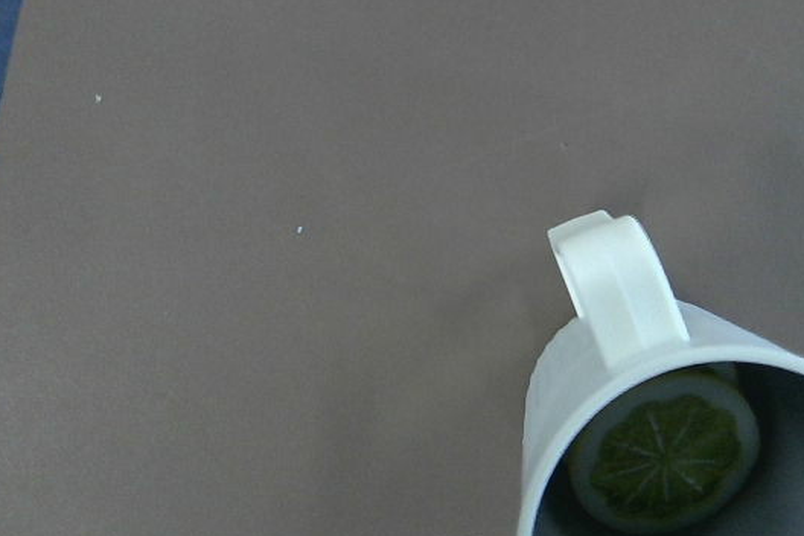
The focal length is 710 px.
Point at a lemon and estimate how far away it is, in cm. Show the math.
Location: (669, 453)
Edges: (577, 498), (751, 411)
Size in the image = √((751 - 577)² + (498 - 411)²) = 195 px
Actual size ≈ 5.6 cm
Distance = focal length · actual size / size in the image = 710 · 5.6 / 195 = 20.4 cm
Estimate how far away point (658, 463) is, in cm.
20.4
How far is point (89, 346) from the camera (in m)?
0.237
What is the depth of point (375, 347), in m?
0.236
